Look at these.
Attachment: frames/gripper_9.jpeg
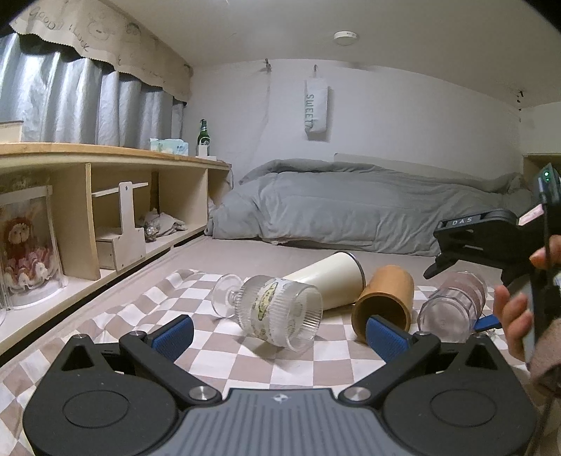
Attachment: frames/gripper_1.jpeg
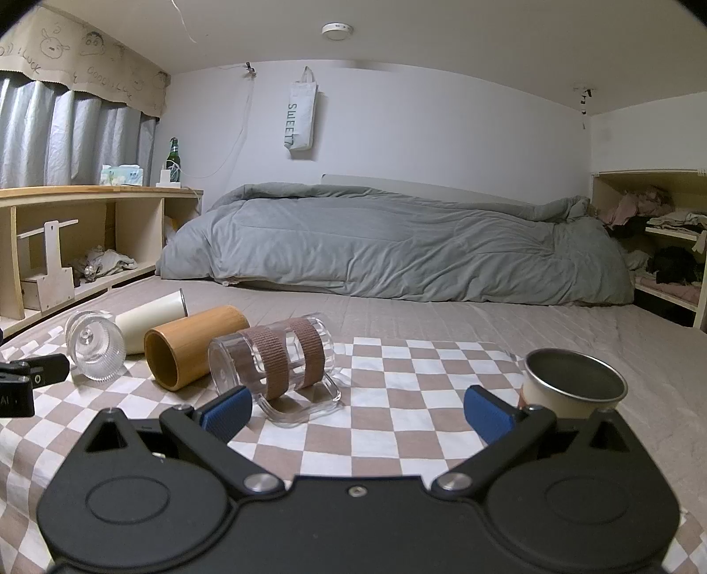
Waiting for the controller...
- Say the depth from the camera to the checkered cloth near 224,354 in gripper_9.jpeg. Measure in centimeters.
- 26.5 cm
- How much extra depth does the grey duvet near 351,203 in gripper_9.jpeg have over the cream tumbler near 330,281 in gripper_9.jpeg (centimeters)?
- 68.1 cm
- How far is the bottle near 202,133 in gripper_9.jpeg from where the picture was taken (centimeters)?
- 128.7 cm
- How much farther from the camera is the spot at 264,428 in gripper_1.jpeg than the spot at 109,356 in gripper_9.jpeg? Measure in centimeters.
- 19.8 cm
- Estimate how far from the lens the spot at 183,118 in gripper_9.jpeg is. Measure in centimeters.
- 133.2 cm
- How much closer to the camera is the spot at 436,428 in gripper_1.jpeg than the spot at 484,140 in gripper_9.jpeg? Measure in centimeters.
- 86.3 cm
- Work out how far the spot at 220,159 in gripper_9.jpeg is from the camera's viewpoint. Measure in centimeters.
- 138.2 cm
